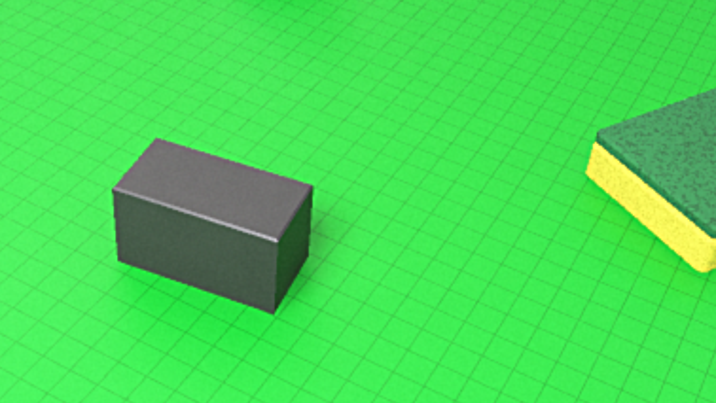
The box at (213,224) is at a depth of 0.40m.
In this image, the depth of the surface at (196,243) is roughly 0.40m.
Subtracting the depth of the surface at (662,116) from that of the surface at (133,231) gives -0.07m.
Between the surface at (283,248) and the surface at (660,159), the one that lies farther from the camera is the surface at (660,159).
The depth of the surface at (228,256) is 0.40m.
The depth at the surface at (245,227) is 0.39m.
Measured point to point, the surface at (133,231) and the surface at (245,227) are 0.05m apart.
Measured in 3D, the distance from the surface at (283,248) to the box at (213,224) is 0.03m.
